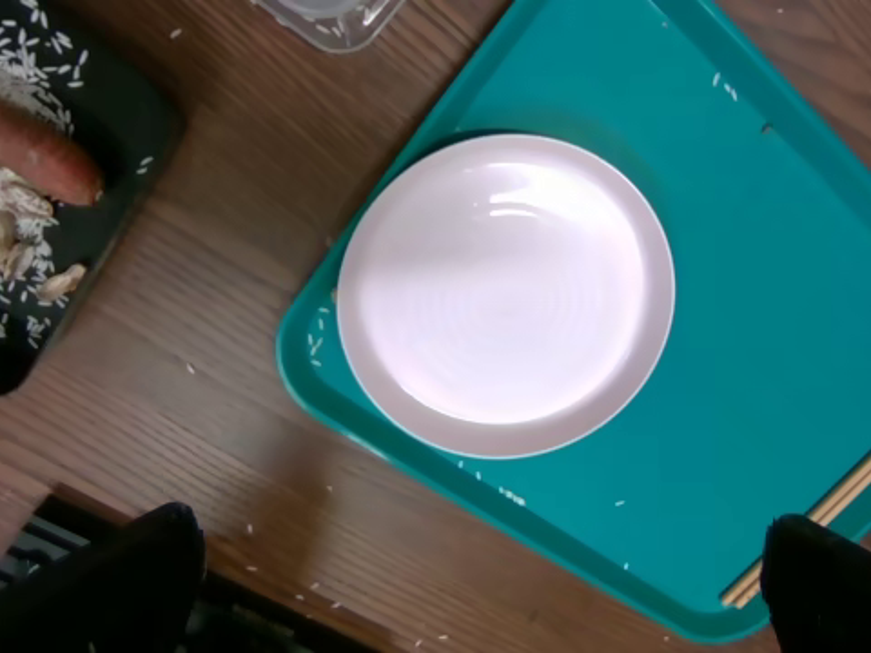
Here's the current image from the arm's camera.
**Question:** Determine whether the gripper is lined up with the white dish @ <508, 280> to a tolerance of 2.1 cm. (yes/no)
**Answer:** No

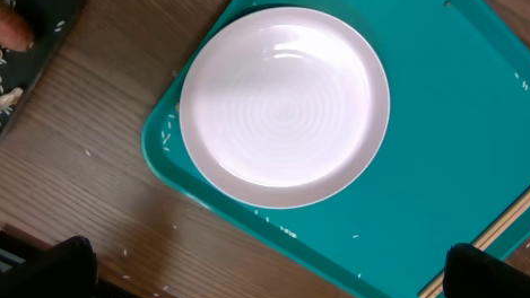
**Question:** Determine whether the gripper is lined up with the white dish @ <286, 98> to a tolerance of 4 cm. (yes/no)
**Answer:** No

